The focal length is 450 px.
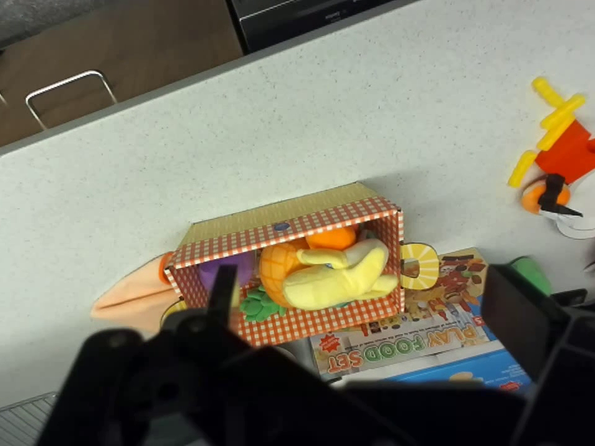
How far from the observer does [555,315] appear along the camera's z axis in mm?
130

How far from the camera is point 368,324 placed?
626mm

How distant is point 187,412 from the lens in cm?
11.4

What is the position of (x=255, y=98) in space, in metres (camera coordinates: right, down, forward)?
(-0.047, -0.135, 0.493)

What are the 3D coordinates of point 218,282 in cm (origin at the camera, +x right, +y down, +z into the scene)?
(-2.4, 1.8, 13.6)

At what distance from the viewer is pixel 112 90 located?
55.5cm

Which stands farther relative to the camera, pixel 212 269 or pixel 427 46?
pixel 212 269

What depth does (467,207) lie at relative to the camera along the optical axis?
2.148 ft

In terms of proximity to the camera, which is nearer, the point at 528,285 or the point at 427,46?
the point at 528,285

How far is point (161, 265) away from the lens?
1.956ft

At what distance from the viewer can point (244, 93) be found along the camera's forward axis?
0.487 m

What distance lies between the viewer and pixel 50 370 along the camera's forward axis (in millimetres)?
702

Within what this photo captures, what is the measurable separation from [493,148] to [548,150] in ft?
0.249

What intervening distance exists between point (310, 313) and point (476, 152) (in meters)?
0.301

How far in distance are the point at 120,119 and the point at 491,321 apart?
1.433 feet

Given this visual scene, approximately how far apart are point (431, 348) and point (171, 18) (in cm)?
64.1

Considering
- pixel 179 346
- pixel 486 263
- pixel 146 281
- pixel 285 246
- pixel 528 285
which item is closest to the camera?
pixel 179 346

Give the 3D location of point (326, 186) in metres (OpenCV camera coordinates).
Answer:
(0.037, -0.047, 0.582)

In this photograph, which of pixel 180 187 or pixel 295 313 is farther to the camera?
pixel 295 313

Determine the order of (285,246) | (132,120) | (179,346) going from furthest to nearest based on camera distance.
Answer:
(285,246)
(132,120)
(179,346)

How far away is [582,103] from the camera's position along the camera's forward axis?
1.859 feet

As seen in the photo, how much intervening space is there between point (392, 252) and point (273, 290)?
150 millimetres

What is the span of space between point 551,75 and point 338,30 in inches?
10.37
